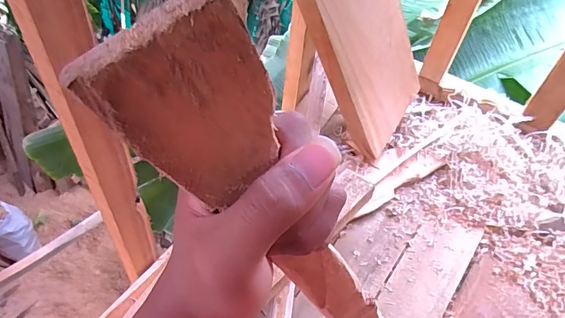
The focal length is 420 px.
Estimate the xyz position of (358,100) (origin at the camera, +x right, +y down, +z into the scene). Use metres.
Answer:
(0.117, -0.090, 0.674)

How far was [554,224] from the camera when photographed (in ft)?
2.299

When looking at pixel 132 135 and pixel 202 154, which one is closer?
pixel 132 135

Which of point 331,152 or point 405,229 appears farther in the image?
point 405,229

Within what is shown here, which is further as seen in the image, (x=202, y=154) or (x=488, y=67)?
(x=488, y=67)

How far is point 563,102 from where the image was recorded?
76.7cm

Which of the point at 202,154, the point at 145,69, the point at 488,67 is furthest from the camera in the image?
the point at 488,67

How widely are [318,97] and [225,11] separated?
2.014 ft

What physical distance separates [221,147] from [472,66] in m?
1.661

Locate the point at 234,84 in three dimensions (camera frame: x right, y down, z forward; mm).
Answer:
(-15, -23, 131)

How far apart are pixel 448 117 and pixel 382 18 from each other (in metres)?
0.253

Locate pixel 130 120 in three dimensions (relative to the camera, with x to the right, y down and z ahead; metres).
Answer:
(-0.043, -0.011, 0.117)

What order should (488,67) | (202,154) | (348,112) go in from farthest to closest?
(488,67), (348,112), (202,154)

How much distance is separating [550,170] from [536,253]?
0.164 m

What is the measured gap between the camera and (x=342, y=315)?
37.0 centimetres

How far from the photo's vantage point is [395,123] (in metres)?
0.789

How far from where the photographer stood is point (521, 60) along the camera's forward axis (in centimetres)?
157.7

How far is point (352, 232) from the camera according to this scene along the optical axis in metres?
0.679

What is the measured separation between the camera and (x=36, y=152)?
31.07 inches

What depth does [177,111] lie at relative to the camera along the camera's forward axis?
12.5 centimetres

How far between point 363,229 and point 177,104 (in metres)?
0.599

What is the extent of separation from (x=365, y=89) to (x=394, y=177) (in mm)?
164

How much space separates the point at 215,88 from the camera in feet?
0.418
